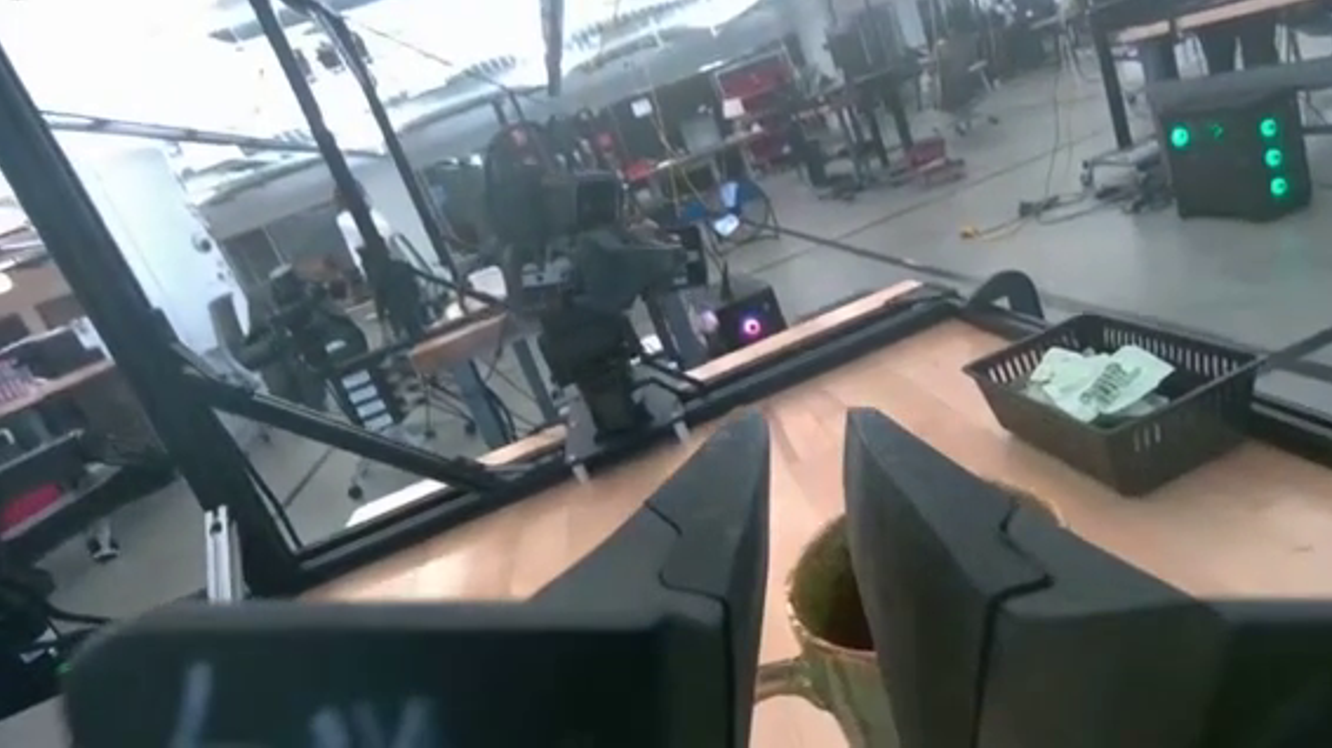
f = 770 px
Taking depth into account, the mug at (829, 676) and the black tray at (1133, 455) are 0.259 m apart.
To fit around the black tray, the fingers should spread 0.175 m.
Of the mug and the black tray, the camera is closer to the mug.
